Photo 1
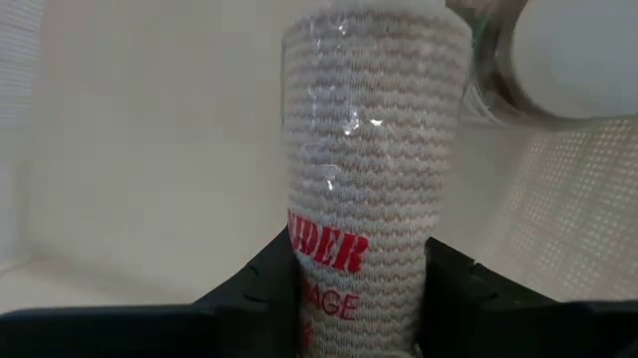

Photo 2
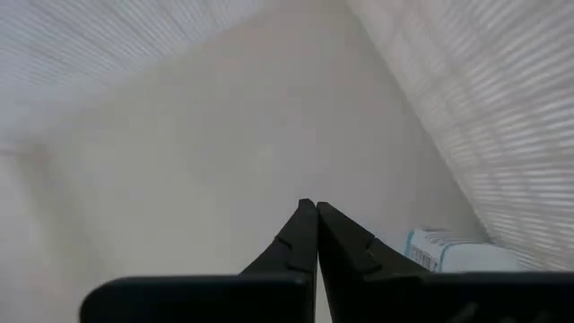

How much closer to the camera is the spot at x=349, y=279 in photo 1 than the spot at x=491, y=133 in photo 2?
7.1 cm
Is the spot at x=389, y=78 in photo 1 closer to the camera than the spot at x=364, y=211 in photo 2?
yes
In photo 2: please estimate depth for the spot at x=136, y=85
approximately 21.9 cm
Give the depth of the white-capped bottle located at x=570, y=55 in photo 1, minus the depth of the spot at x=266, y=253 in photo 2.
4.3 cm
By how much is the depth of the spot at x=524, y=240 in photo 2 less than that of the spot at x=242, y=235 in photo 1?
8.6 cm
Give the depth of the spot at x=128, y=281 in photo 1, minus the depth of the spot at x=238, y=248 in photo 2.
5.4 cm
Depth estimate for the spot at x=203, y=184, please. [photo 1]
approximately 23.8 cm
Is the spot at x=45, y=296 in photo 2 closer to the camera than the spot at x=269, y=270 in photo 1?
no
